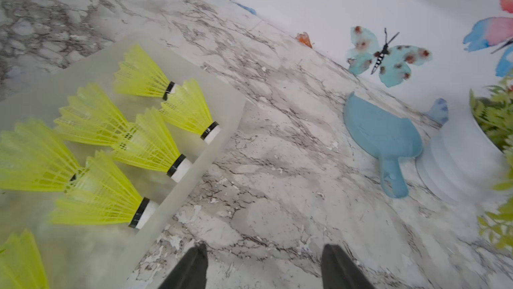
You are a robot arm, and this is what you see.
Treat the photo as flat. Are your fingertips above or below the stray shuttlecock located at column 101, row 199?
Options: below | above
below
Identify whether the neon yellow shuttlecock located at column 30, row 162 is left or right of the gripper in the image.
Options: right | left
left
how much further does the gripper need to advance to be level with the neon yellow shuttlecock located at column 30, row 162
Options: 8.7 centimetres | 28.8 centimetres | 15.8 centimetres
8.7 centimetres
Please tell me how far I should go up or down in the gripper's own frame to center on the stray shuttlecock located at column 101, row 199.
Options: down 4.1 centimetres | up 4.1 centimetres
down 4.1 centimetres
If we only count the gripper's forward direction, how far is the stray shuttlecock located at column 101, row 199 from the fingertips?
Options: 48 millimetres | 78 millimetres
78 millimetres
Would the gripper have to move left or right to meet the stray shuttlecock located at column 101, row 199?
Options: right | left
left
